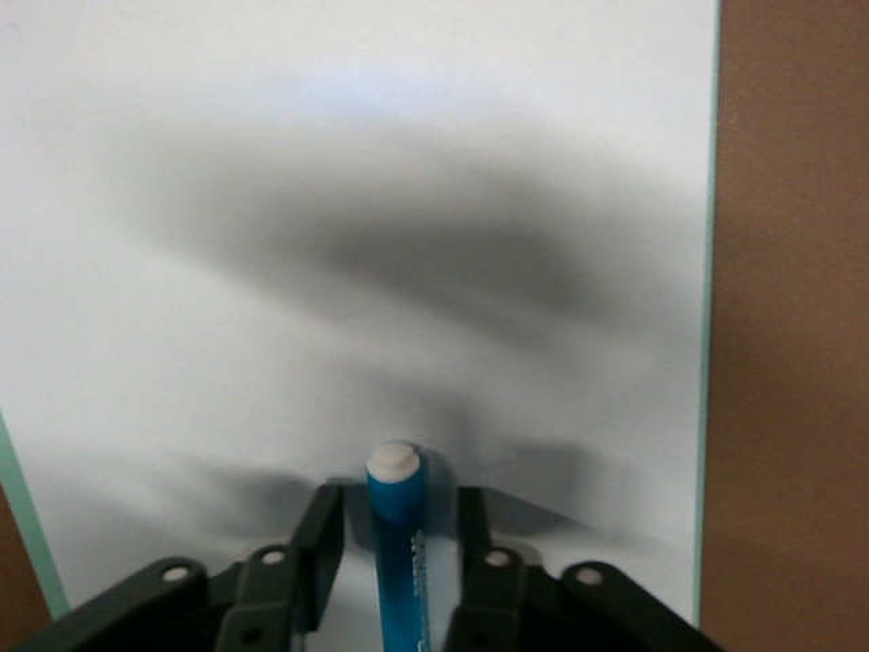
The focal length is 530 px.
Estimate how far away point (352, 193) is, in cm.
13.7
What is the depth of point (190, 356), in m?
0.154
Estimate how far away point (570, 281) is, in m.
0.140
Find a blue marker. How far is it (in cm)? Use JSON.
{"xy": [397, 478], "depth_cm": 14.4}
